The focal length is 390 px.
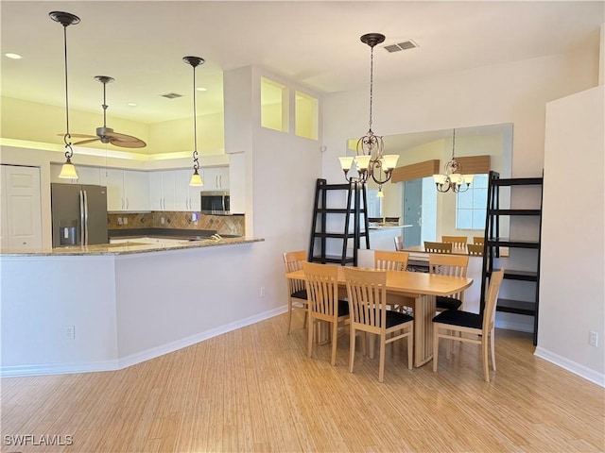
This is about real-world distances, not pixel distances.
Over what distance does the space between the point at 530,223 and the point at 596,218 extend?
3.91ft

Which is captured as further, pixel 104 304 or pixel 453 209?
pixel 453 209

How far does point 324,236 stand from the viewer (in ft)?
19.0

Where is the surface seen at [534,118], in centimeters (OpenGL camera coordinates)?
(263, 123, -446)

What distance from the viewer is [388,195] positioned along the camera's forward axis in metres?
5.73

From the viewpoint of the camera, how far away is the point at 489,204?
447 cm

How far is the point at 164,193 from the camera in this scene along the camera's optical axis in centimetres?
721

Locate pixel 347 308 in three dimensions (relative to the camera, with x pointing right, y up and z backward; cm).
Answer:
(44, -80, -387)

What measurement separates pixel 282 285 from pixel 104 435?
3144mm

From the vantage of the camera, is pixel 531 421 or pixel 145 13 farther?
pixel 145 13

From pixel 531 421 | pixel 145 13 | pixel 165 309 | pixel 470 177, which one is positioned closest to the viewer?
pixel 531 421

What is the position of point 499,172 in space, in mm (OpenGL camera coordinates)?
(2348, 648, -4688)

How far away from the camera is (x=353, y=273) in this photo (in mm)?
3389

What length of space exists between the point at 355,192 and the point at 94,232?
4.22 meters

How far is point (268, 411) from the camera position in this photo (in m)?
2.87

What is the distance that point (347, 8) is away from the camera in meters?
3.28

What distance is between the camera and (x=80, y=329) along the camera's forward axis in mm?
3570

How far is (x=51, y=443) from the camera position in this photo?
247 centimetres

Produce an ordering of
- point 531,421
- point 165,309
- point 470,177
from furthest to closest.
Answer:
1. point 470,177
2. point 165,309
3. point 531,421

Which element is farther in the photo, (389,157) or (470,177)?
(470,177)

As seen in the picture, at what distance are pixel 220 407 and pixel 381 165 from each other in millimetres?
2534

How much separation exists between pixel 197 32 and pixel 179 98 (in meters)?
2.51

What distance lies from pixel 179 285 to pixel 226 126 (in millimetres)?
2105
